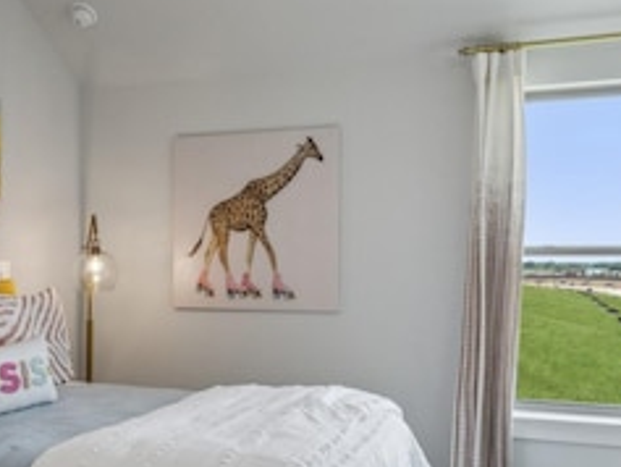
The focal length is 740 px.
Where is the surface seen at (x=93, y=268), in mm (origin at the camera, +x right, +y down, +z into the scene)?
(-1176, 191, 3887)

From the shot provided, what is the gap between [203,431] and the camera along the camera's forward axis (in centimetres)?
199

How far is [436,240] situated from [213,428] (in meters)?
1.83

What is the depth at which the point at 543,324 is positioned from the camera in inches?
143

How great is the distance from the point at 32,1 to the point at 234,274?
67.6 inches

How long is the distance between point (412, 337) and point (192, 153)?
1484mm

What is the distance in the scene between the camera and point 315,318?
373 cm

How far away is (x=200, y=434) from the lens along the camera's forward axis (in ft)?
6.41

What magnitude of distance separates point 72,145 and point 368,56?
65.8 inches

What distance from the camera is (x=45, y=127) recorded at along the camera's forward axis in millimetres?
3815

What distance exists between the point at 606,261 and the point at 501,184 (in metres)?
0.63

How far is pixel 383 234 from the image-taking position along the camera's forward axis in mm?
3647

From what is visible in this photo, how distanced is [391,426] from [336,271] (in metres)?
1.28

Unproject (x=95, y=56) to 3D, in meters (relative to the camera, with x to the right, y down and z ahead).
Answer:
(-1.16, -0.95, 3.92)

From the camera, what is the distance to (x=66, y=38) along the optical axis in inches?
151

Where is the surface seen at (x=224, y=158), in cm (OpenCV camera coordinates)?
(-47, -39, 388)

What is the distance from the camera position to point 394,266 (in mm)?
3632

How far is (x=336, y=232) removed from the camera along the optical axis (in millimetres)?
3692
